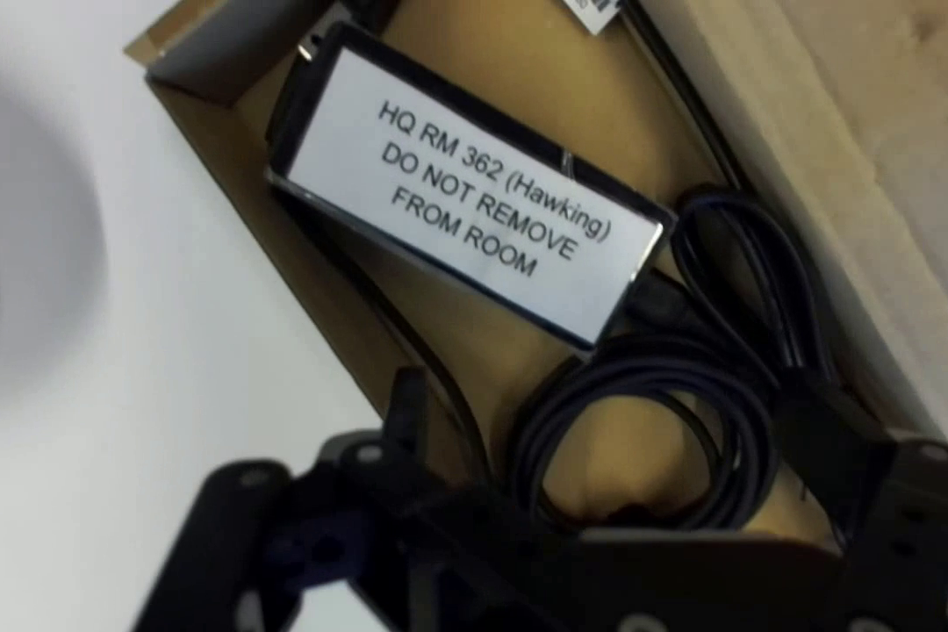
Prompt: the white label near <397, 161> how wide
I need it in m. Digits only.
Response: 0.034

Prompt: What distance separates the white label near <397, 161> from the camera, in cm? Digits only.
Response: 16.5

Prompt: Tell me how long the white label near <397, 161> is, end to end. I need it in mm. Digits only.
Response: 92

